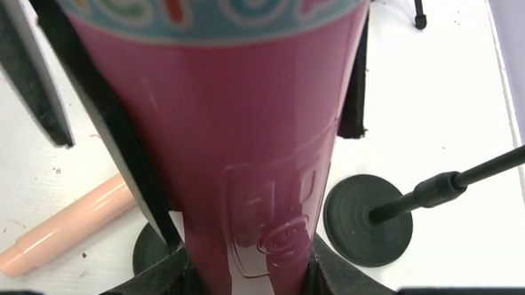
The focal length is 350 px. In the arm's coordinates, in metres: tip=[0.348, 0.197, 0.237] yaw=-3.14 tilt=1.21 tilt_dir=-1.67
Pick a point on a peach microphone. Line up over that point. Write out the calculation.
Peach microphone: at (111, 199)
Spot straight below the gripper: (258, 231)
Offset right in the picture ≈ -0.097 m
Offset up in the picture ≈ 0.063 m
Picture right, in the arm's axes = (cos(yaw), sin(yaw)) = (cos(-3.14), sin(-3.14)) = (-1.000, -0.002)
Picture up, in the arm's axes = (-sin(yaw), cos(yaw)) = (0.002, -1.000)
Move = offset right × picture right + offset up × picture up = -0.097 × (-1.000, -0.002) + 0.063 × (0.002, -1.000) = (0.097, -0.063) m
Goal = tip + move = (0.348, 0.197) + (0.097, -0.063) = (0.445, 0.134) m
Distance to move = √(0.097² + (-0.063)²) = 0.116 m
Lined up to begin with (within 0.02 m)? 0.116 ≥ 0.02, so no
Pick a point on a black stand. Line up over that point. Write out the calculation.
Black stand: at (368, 217)
Spot straight below the gripper: (258, 231)
Offset right in the picture ≈ 0.174 m
Offset up in the picture ≈ 0.063 m
Picture right, in the arm's axes = (cos(yaw), sin(yaw)) = (cos(-3.14), sin(-3.14)) = (-1.000, -0.002)
Picture up, in the arm's axes = (-sin(yaw), cos(yaw)) = (0.002, -1.000)
Move = offset right × picture right + offset up × picture up = 0.174 × (-1.000, -0.002) + 0.063 × (0.002, -1.000) = (-0.174, -0.063) m
Goal = tip + move = (0.348, 0.197) + (-0.174, -0.063) = (0.174, 0.134) m
Distance to move = √((-0.174)² + (-0.063)²) = 0.185 m
Lined up to begin with (within 0.02 m)? 0.185 ≥ 0.02, so no
